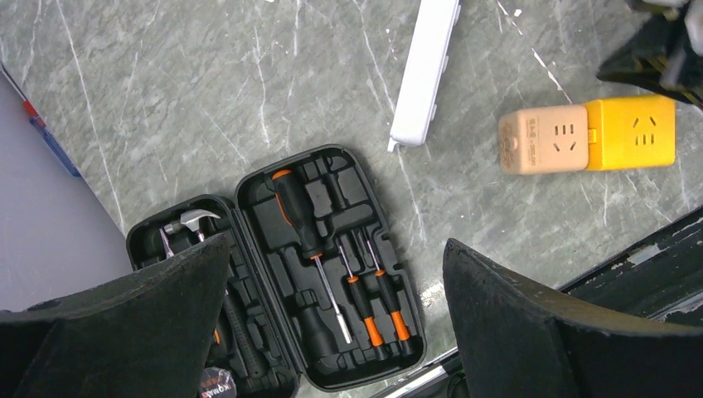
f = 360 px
**Figure out whether point (264, 202) or point (665, 84) is nearer the camera.**
point (665, 84)

**Say how far point (255, 118) is from point (665, 84). (in mm) A rough figure will do.**
about 354 millimeters

**Range to point (436, 376)? (in mm) A rough figure will do.**
about 399 millimeters

**Estimate the distance between the camera and point (303, 65). (in mm) A rough figure will do.**
about 391 millimeters

**the depth at point (255, 118)? (in mm) A rough figure will do.**
about 407 millimeters

**Give me the depth of point (566, 263). (in mm) A rough figure will do.**
about 366 millimeters

**what depth is point (289, 94) at
(in mm) A rough figure will do.**
about 397 millimeters

